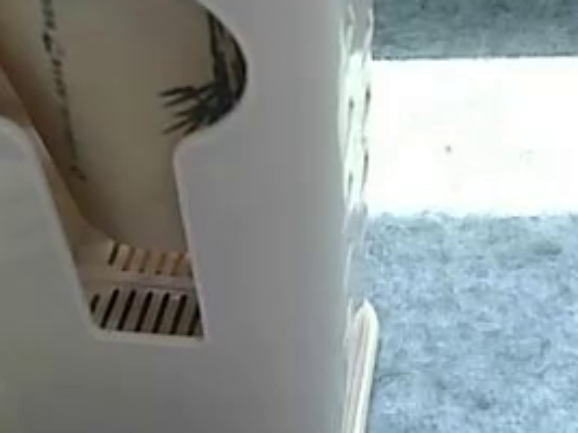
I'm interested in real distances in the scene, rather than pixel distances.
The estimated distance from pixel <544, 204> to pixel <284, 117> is 16.7 cm.
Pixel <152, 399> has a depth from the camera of 20.0 cm.
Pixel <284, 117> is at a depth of 14.6 cm.
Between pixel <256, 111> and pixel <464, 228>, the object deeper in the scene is pixel <464, 228>.
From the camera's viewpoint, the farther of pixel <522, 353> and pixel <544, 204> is pixel <544, 204>.
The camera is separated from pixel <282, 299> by 17.4 cm.
